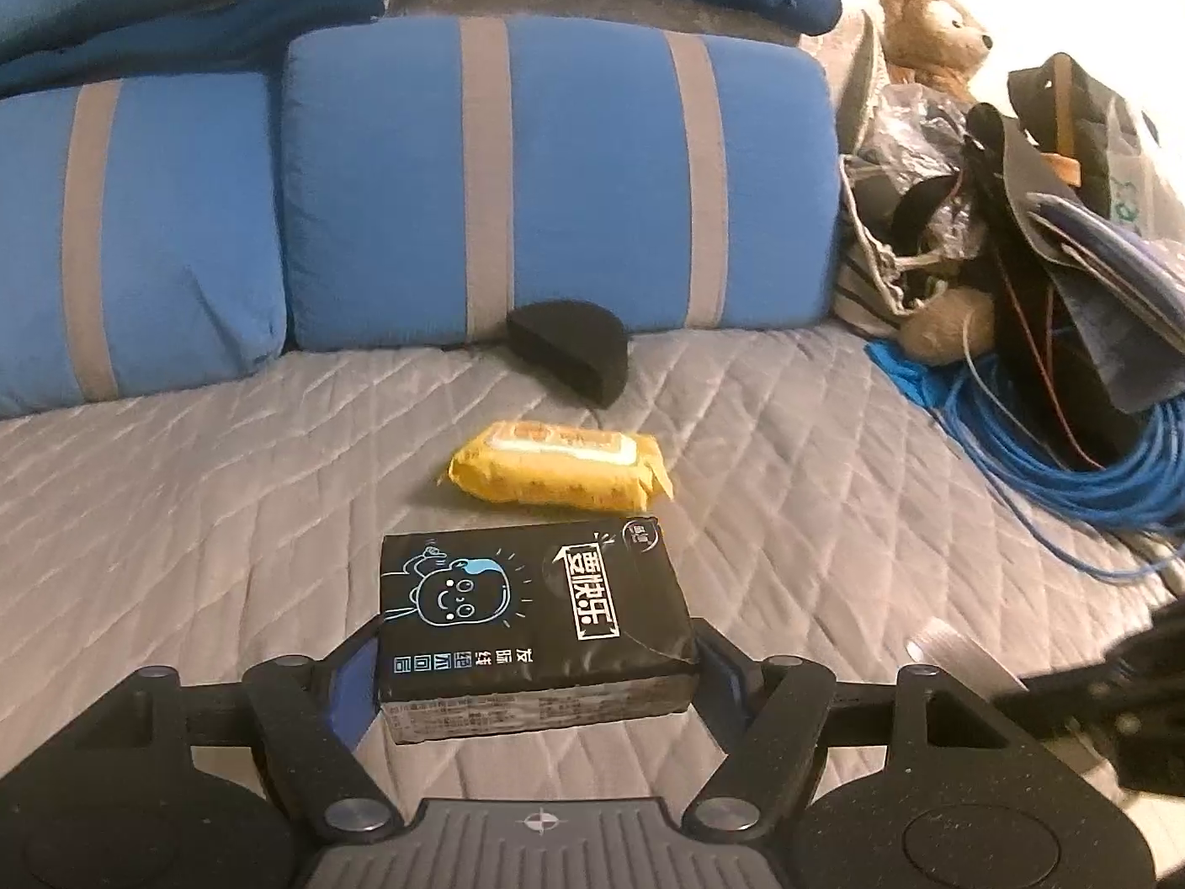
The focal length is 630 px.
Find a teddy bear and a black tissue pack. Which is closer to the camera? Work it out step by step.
Teddy bear: at (937, 26), depth ≈ 61.5 cm
Black tissue pack: at (534, 611), depth ≈ 13.3 cm
Comparison: 13.3 < 61.5
Closer to the camera: black tissue pack
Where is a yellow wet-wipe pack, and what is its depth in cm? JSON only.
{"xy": [559, 476], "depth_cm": 38.1}
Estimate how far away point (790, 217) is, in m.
0.58
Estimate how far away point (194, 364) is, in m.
0.51
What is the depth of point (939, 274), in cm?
57.2
